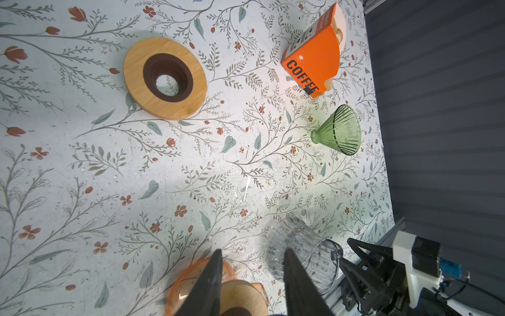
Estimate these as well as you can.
If only the gripper can be moved, which way, left or right, should it go in the camera image to line up with the round wooden collar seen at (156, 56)? Answer: left
Nudging the round wooden collar so it sits nearer the image's vertical centre line means moving it which way, left or right? Answer: right
To make the green ribbed dripper as far from the camera as the round wooden collar, which way would the green ribbed dripper need to move, away from the camera or toward the camera? Answer: toward the camera
